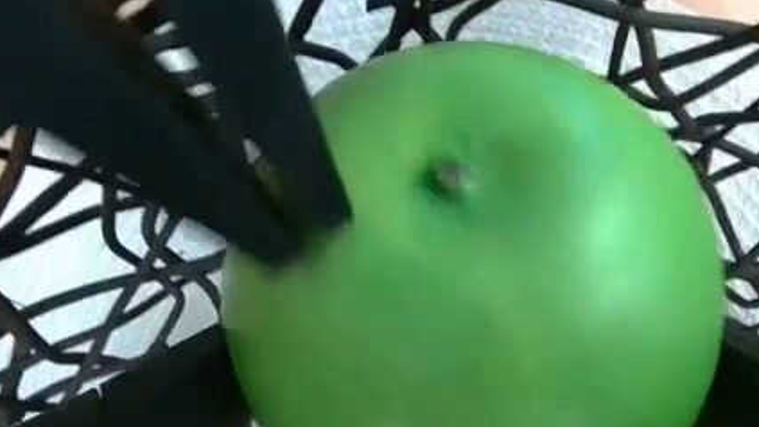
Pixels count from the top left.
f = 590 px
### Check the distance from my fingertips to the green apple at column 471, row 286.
3.9 centimeters

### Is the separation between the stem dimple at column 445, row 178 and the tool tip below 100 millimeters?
yes

